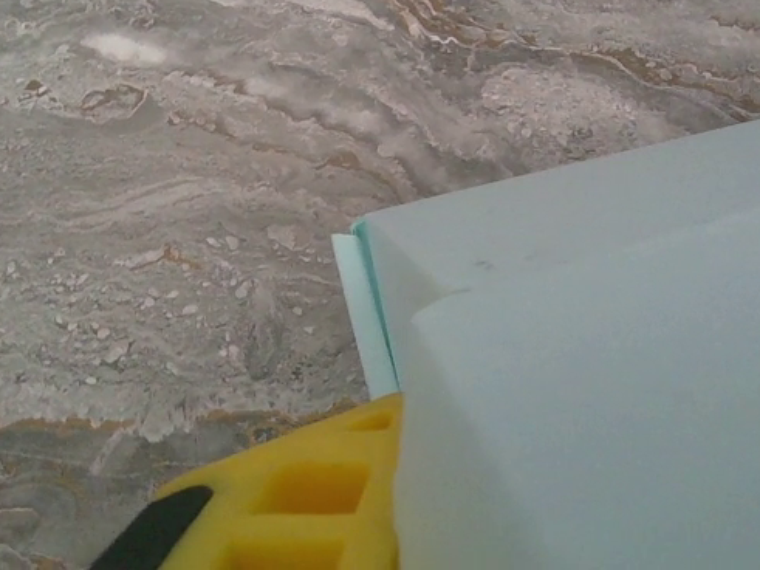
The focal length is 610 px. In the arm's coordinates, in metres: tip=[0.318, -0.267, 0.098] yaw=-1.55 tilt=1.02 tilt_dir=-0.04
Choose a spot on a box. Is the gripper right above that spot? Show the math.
Box: at (669, 353)
Spot straight below the gripper: (423, 494)
Offset right in the image ~ 0.019 m
Offset up in the image ~ 0.001 m
Image right, in the arm's axes = (cos(yaw), sin(yaw)) = (cos(-1.55), sin(-1.55)) = (0.021, -1.000)
Image up, in the arm's axes = (-sin(yaw), cos(yaw)) = (1.000, 0.021)
Move = offset right * image right + offset up * image up = 0.019 * (0.021, -1.000) + 0.001 * (1.000, 0.021) = (0.001, -0.019) m
Target = tip + move = (0.318, -0.267) + (0.001, -0.019) = (0.319, -0.286) m
Distance to move = sqrt(0.001**2 + (-0.019)**2) = 0.019 m
Lined up (within 0.02 m)? 0.019 < 0.02, so yes
